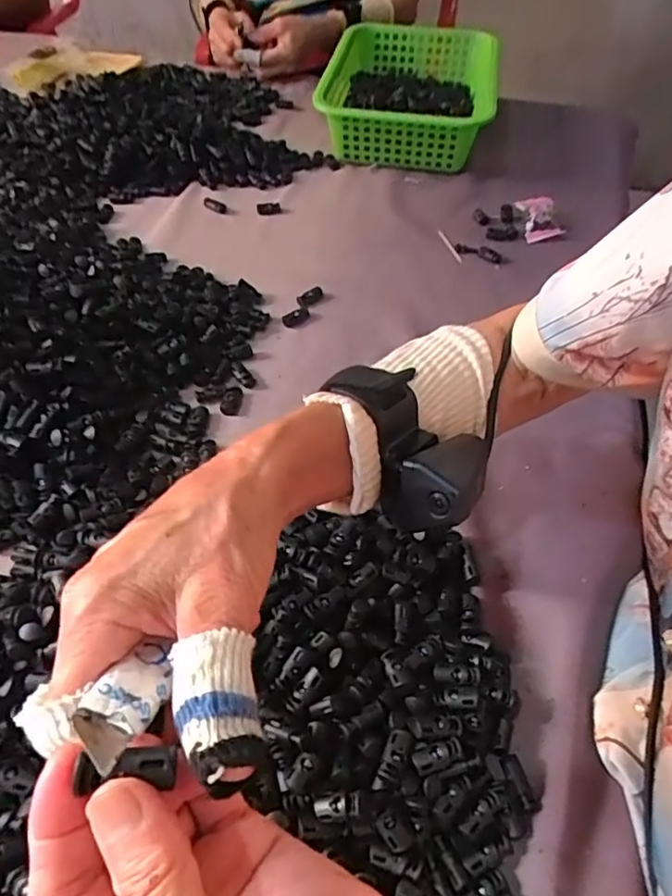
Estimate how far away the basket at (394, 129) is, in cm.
81.3
